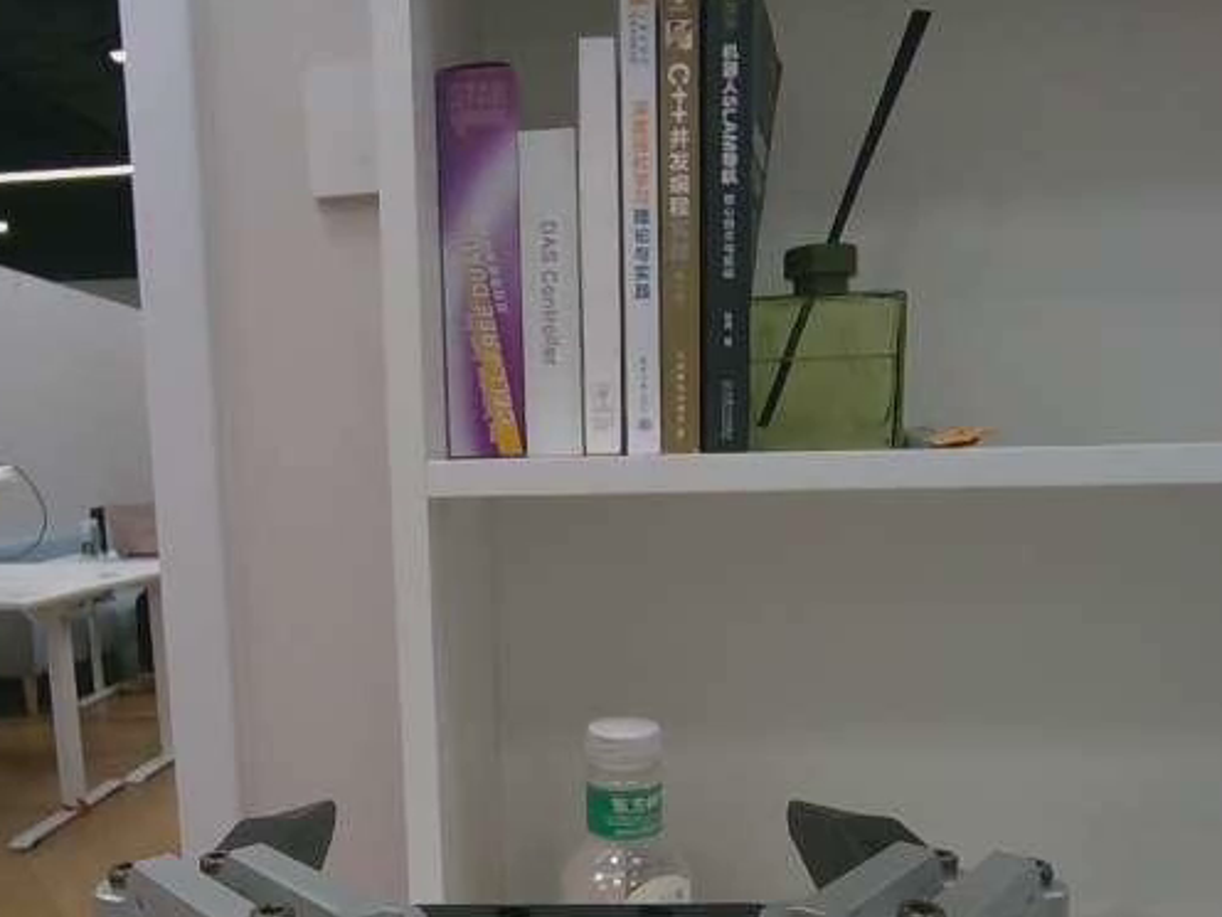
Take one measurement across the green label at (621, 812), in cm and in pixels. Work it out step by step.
Actual size ≈ 3.8 cm
Edges: (587, 812), (661, 812)
Size in pixels = 661 - 587 = 74 px
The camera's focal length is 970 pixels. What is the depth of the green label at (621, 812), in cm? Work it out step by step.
Distance = focal length × actual size / size in pixels = 970 × 3.8 / 74 = 49.8 cm
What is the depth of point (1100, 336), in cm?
64.8
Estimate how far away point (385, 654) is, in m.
0.741
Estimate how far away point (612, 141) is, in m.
0.489
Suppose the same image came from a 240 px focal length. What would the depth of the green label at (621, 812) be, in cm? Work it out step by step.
Distance = focal length × actual size / size in pixels = 240 × 3.8 / 74 = 12.3 cm
